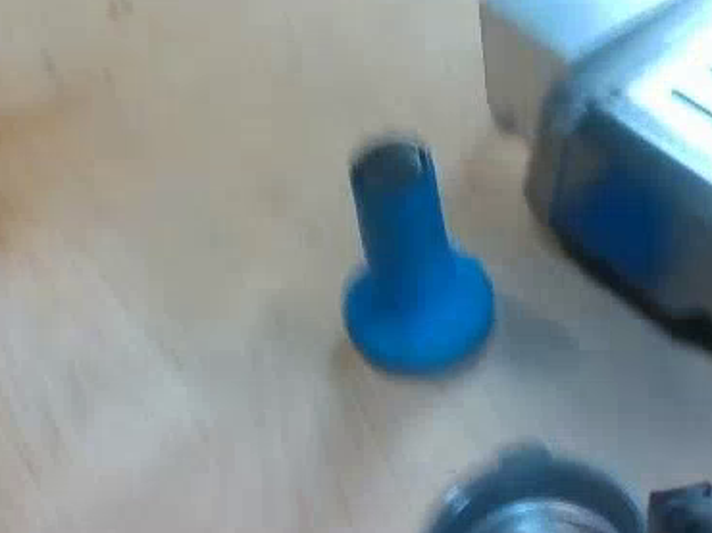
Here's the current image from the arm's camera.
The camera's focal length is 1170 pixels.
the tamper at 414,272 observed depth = 13.9 inches
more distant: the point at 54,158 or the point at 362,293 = The point at 54,158
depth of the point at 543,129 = 15.1 inches
